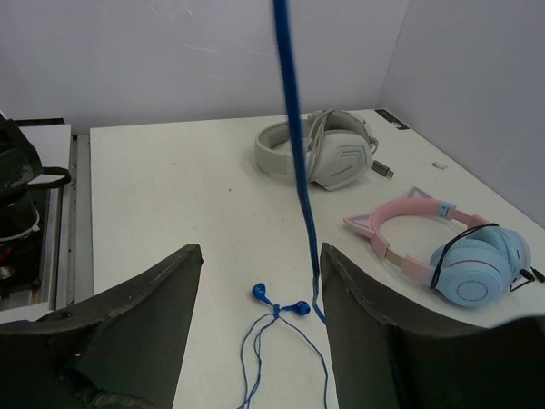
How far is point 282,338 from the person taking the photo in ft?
1.269

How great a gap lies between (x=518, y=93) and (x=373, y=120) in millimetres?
310

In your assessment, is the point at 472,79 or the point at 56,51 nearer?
the point at 56,51

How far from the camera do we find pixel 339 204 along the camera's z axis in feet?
1.926

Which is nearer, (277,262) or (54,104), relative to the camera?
(277,262)

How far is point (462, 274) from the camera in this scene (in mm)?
410

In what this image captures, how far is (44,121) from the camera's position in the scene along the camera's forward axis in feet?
2.221

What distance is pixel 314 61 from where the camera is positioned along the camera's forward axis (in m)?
0.811

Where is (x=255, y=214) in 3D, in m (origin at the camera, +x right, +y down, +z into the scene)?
(-0.026, 0.016, 0.545)

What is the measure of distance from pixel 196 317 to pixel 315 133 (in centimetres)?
36.3

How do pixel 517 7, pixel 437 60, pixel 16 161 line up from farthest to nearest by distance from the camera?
pixel 437 60 > pixel 517 7 > pixel 16 161

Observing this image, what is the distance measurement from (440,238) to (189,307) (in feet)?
1.673

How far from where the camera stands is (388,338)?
0.063 m

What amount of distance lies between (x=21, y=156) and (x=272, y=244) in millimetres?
314

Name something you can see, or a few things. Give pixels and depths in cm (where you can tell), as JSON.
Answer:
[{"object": "grey-white headphones", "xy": [324, 150], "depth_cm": 56.5}, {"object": "pink cat-ear headphones", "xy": [438, 246]}, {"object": "cable", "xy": [292, 127]}]

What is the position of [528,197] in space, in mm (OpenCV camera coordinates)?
(454, -12, 622)

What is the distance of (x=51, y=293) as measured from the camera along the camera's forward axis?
40.8cm

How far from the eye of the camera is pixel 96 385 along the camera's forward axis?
0.212ft
